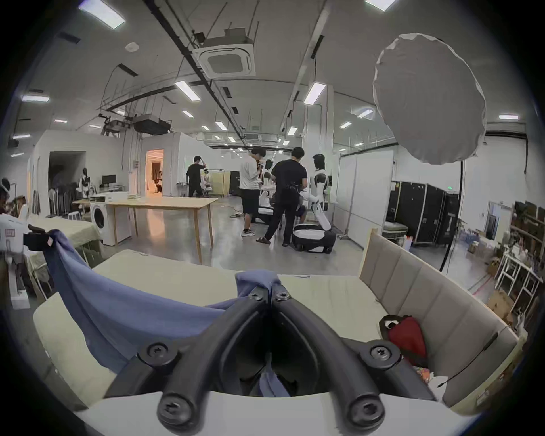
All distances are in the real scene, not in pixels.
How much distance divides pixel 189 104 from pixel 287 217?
715.3 cm

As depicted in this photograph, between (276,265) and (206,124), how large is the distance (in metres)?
7.74

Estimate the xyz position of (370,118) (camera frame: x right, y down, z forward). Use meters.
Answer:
(4.451, -4.543, 5.577)

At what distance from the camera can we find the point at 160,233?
2730mm

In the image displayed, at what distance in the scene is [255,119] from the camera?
7302 mm

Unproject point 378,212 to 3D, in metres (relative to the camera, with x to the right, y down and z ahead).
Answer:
(1.717, -0.093, 2.264)

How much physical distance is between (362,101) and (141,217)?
917.1 cm

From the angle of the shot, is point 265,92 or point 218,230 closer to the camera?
point 218,230

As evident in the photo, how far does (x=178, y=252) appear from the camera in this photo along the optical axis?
2094mm

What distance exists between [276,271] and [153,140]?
25.639ft

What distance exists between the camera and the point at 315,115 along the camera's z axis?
5029mm

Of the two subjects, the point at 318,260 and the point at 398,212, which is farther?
the point at 398,212

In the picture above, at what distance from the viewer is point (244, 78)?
4.46 metres

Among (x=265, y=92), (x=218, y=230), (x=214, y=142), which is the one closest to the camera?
(x=218, y=230)

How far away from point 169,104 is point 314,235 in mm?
8437

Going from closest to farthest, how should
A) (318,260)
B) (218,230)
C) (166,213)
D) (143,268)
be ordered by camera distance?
1. (143,268)
2. (318,260)
3. (218,230)
4. (166,213)

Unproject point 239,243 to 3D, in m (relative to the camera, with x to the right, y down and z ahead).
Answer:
(-0.563, 0.429, 2.653)

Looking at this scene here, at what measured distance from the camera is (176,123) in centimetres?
607.3

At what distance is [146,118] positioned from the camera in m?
4.02

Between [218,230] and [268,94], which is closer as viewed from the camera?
[218,230]

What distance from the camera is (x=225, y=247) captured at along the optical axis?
246.6cm

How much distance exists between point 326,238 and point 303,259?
496mm

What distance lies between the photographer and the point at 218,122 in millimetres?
5859
